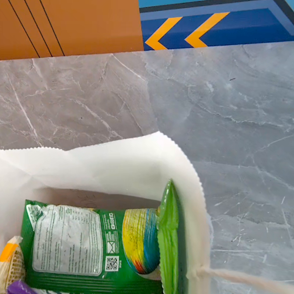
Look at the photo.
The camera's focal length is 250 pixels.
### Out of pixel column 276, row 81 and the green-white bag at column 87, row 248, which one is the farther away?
Pixel column 276, row 81.

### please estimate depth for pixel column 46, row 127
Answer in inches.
Approx. 19.8 inches.

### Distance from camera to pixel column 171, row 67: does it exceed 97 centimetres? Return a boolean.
False

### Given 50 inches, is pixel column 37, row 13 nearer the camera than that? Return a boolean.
True

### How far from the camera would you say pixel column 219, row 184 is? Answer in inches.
Approx. 16.3 inches.

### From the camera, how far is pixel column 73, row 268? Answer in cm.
Approx. 19.2 centimetres.

